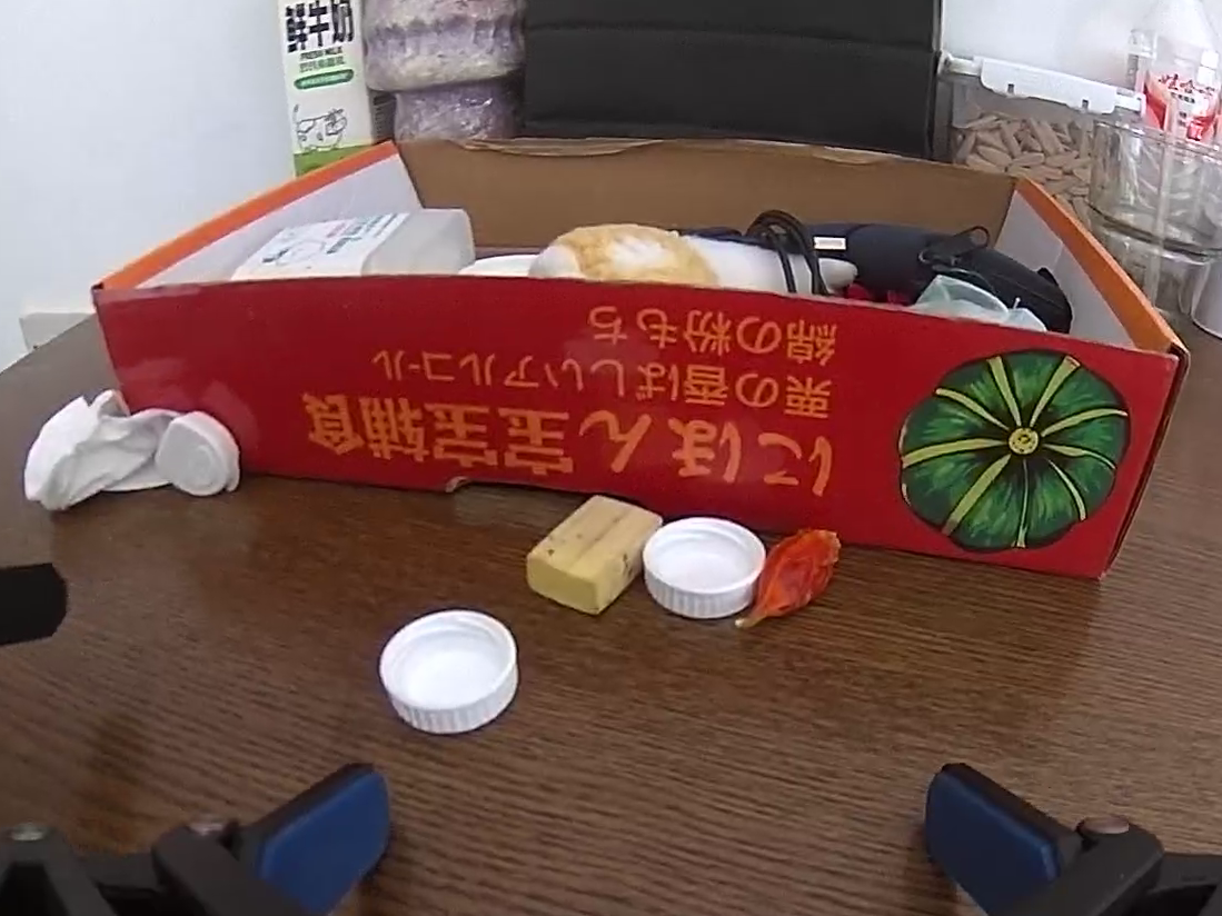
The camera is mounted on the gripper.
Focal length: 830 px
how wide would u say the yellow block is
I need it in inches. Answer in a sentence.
Measured across, the yellow block comes to 0.9in.
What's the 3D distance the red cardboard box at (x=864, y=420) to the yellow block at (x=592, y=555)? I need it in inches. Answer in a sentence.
A straight line from the red cardboard box at (x=864, y=420) to the yellow block at (x=592, y=555) would be 3.0in long.
